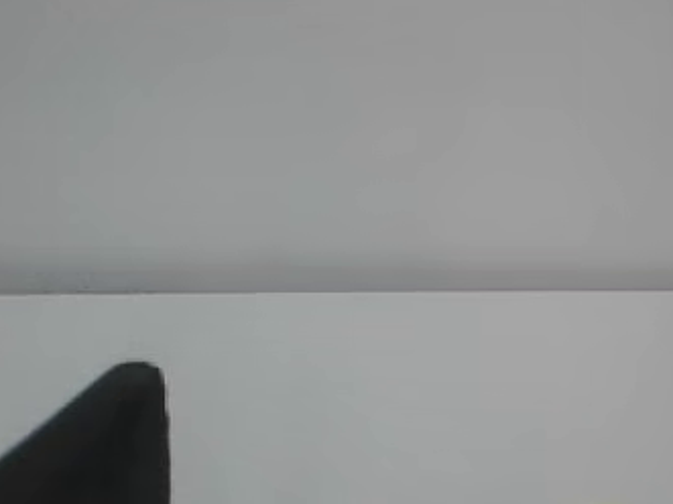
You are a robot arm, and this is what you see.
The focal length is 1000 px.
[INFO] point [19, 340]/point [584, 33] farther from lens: point [19, 340]
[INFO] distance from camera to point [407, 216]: 68.2 cm
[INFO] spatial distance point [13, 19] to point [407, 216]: 27.6 cm
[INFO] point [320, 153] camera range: 64.6 cm
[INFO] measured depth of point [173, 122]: 63.2 cm
